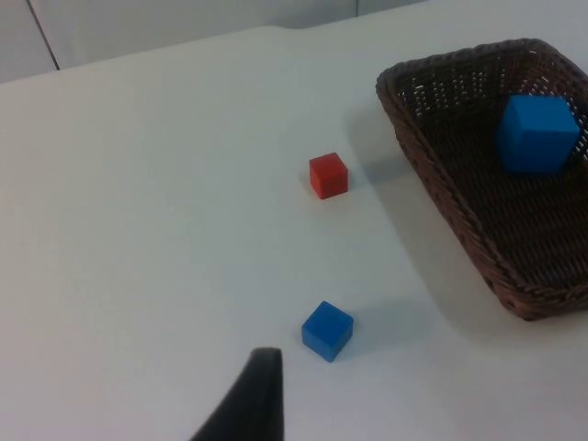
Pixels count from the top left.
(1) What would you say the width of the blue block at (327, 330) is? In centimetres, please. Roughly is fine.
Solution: 3 centimetres.
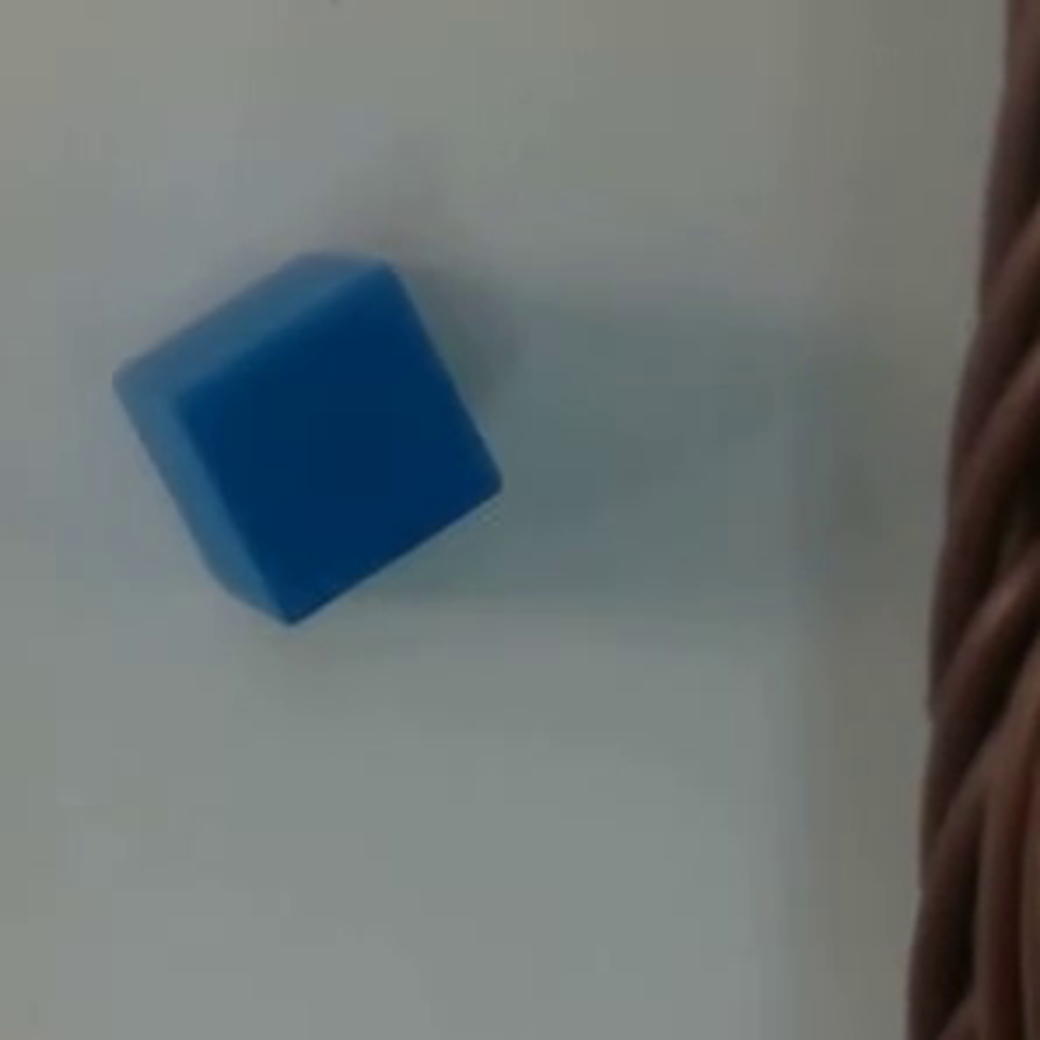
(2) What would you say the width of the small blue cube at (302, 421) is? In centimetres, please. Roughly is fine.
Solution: 3 centimetres.
